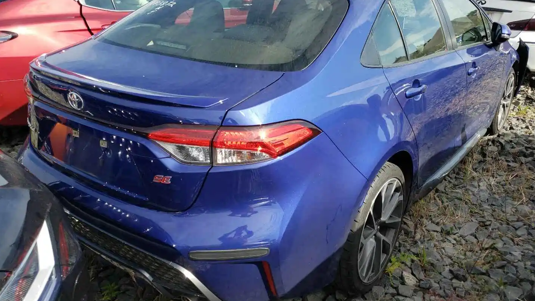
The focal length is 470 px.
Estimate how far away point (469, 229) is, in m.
3.109
